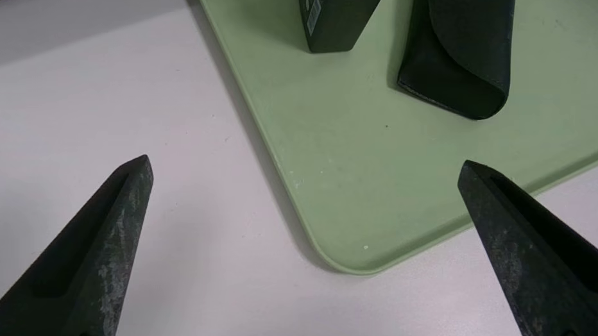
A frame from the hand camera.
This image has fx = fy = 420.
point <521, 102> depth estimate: 33 cm
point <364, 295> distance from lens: 26 cm
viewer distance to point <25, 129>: 26 cm
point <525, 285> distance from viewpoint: 9 cm
